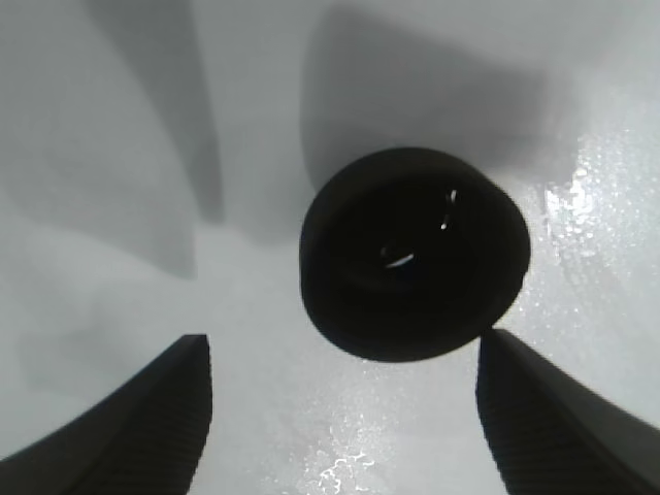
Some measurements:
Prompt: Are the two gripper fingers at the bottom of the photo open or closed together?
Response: The gripper fingers are open, with a wide gap between them.

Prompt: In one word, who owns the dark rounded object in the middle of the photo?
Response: Unknown

Prompt: How far does the camera sit from the teacup seen at [414, 254] (inches)? A rough figure will do.
Response: About 6 inches.

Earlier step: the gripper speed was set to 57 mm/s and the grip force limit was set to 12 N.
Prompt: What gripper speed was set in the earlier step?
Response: The gripper speed was set to 57 mm/s.

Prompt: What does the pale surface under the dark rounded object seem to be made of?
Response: It seems to be made of a smooth, hard, slightly shiny material, but the exact material isn't clear.

